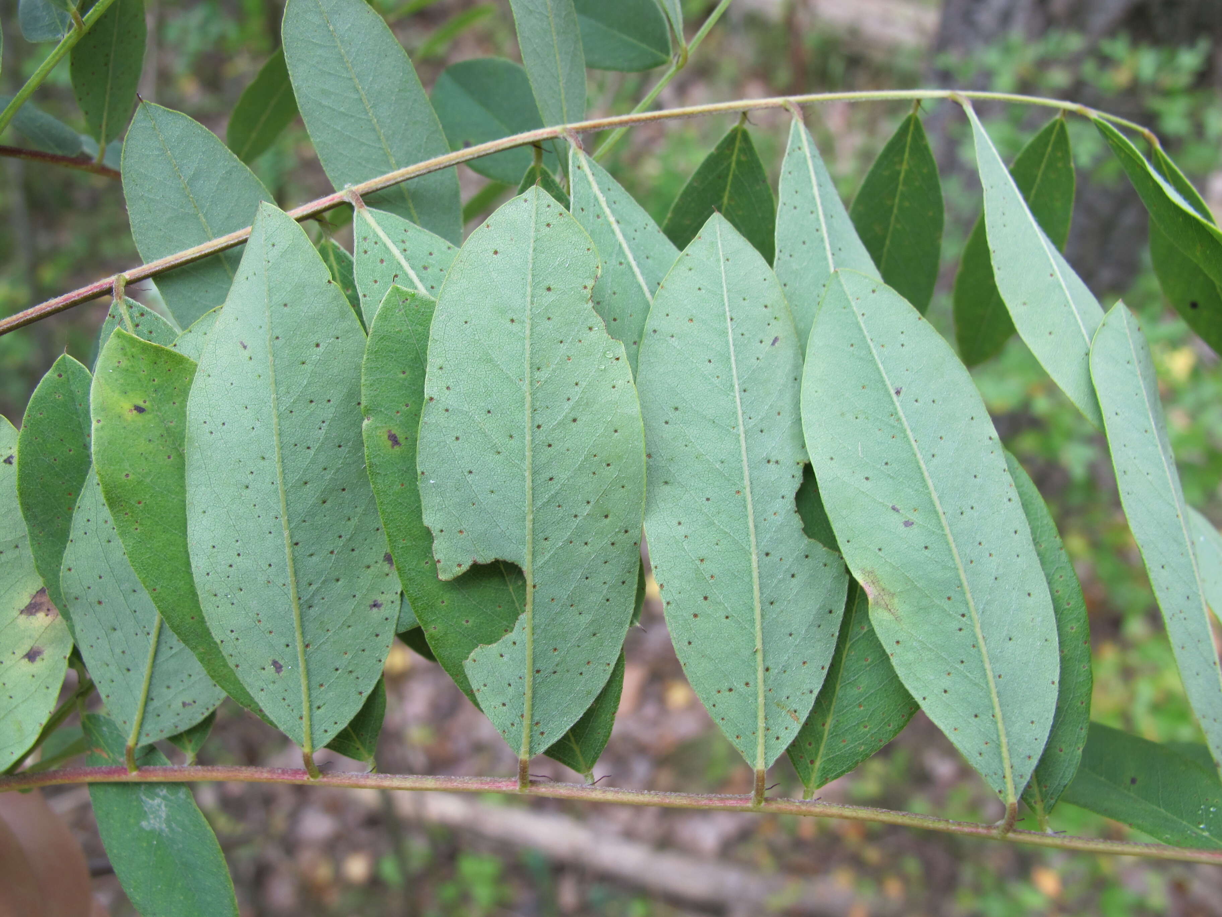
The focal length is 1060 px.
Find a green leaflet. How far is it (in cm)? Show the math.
Location: (535, 462)
Edges: (516, 198), (550, 741)
Span in pixels = √((550 - 516)² + (741 - 198)²) = 544 px
Actual span ≈ 4.7 cm
Distance from the camera = focal length × actual span / span in pixels = 1060 × 4.7 / 544 = 9.2 cm
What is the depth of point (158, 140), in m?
0.107
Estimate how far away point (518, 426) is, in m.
0.092
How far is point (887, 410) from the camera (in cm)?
9.6
